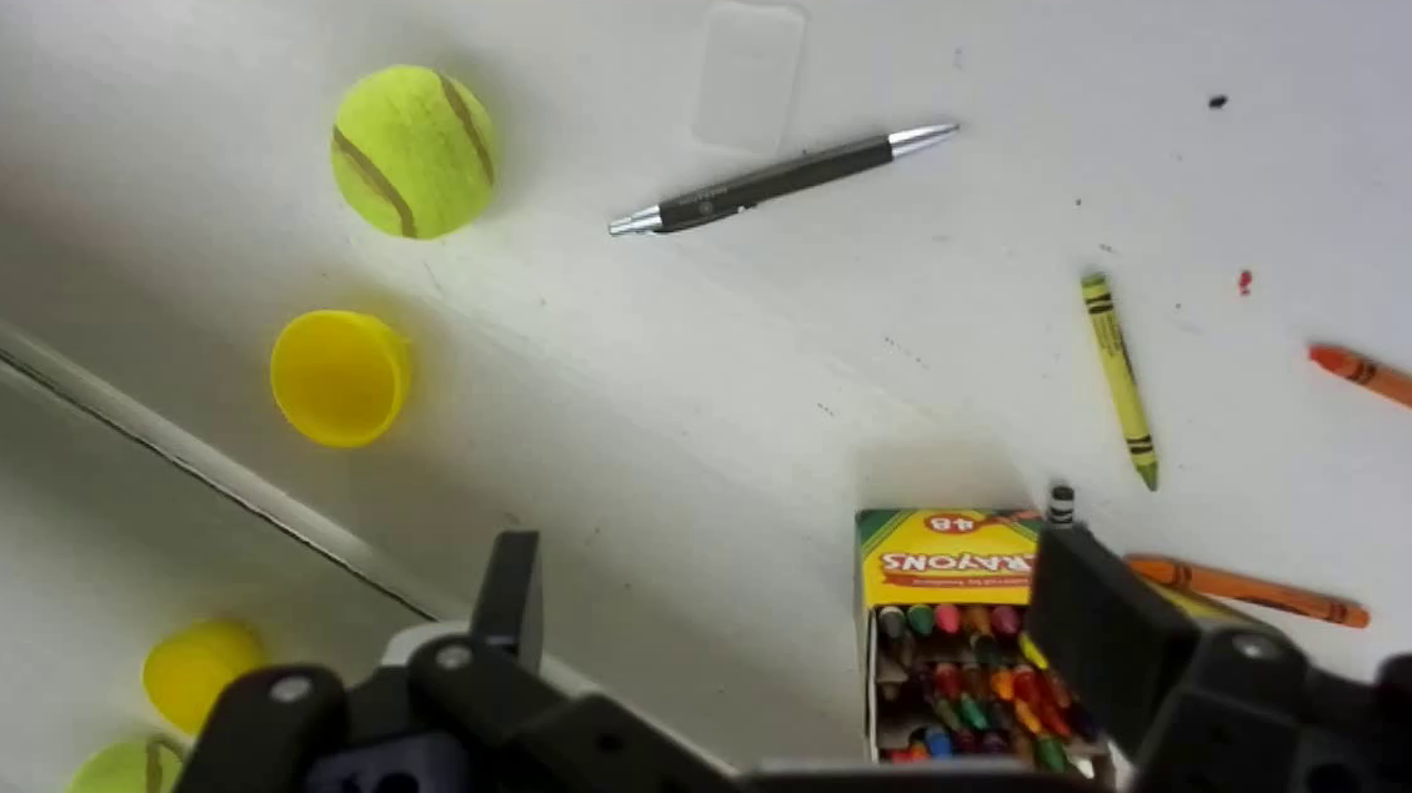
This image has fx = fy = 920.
Operator: Should someone behind the camera, looking the same way, grab the yellow cup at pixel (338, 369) with their left or right hand to avoid reaching across their body?
Robot: Left
Operator: From the camera's view, the yellow cup is on which side of the crayon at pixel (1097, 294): left or right?
Robot: Left
Operator: If the arm carries something sideways from the tennis ball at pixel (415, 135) to the crayon, which direction does it move across the picture, right or left?
Robot: Right
Operator: Suppose a sheet of paper hides the photo's right half. Would most of the tennis ball be hidden?
Robot: No
